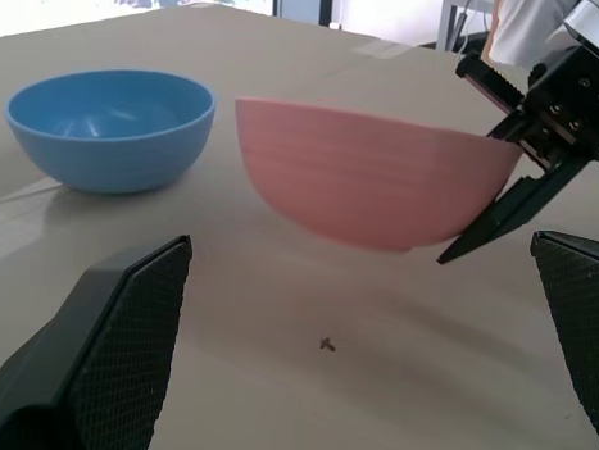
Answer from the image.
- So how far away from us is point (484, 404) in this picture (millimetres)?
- About 214 mm.
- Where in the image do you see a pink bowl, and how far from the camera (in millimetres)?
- (368, 172), 193 mm
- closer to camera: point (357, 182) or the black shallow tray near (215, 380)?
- Not in frame.
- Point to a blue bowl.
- (112, 127)
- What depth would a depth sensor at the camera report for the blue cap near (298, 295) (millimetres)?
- Not visible.
